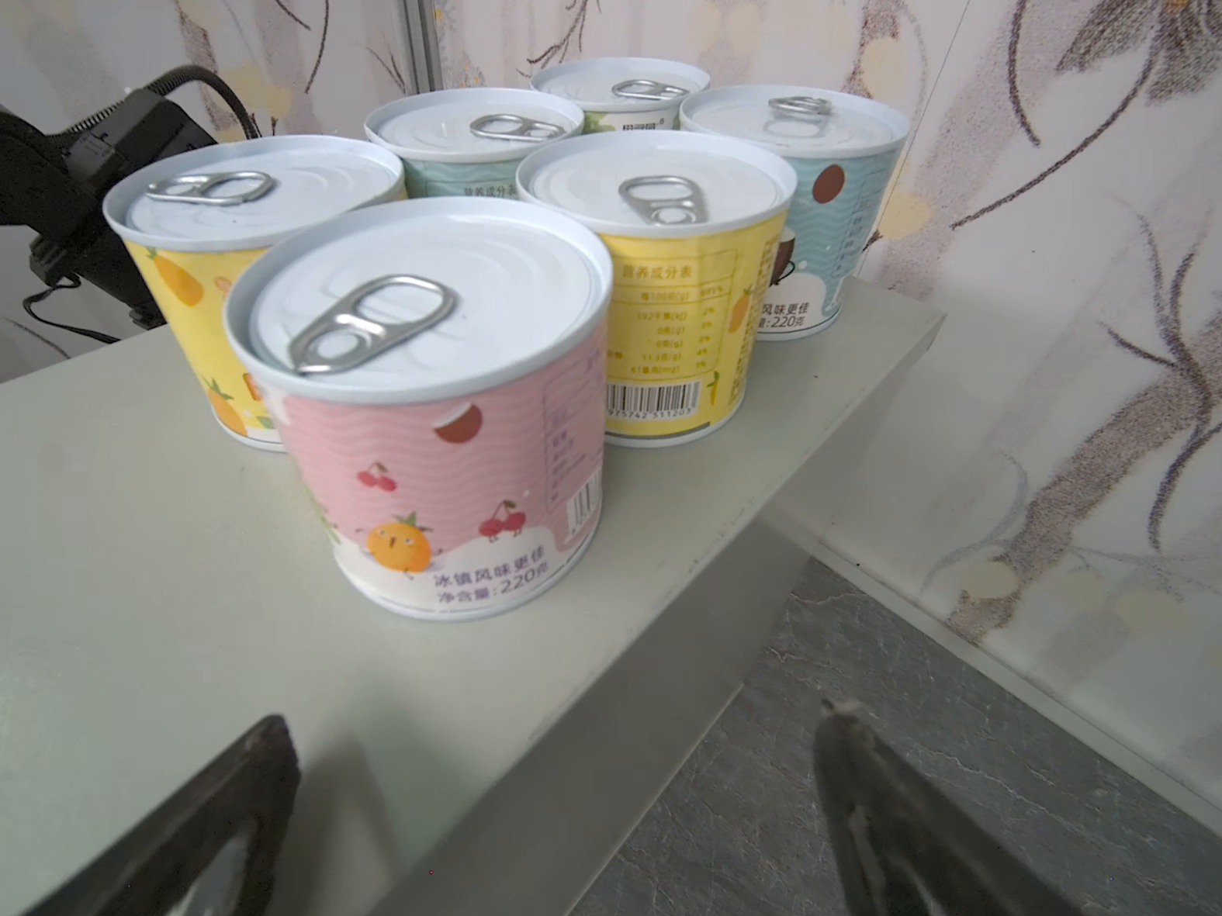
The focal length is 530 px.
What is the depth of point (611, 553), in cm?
13.4
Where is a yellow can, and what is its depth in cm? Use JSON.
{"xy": [681, 198], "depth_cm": 13.2}
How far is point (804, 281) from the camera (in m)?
0.18
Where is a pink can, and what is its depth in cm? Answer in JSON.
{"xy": [417, 324], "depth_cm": 9.5}
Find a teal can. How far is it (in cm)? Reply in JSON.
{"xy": [464, 133], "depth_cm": 18.2}
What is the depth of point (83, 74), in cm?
51.2
